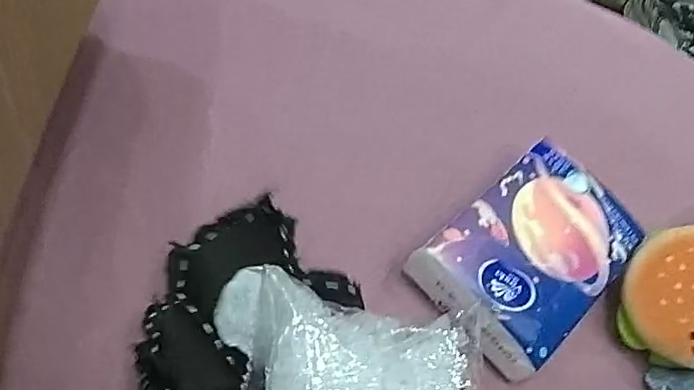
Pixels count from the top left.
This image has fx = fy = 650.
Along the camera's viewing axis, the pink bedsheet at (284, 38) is 239 mm out.
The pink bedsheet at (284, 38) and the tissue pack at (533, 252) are 123 mm apart.
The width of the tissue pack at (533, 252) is 49 mm.
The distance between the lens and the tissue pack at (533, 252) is 194 mm.
